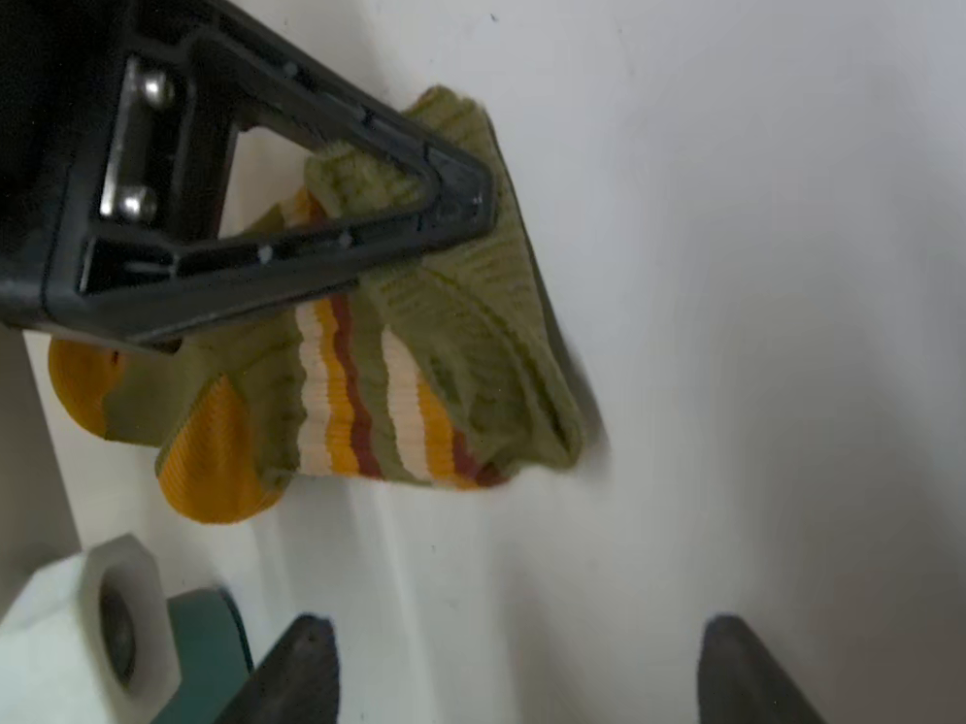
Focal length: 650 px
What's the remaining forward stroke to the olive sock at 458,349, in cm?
The olive sock at 458,349 is 4.9 cm ahead.

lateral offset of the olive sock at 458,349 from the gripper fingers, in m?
0.012 m to the left, more or less.

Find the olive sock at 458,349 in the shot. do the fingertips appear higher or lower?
In the shot, the fingertips appear lower than the olive sock at 458,349.

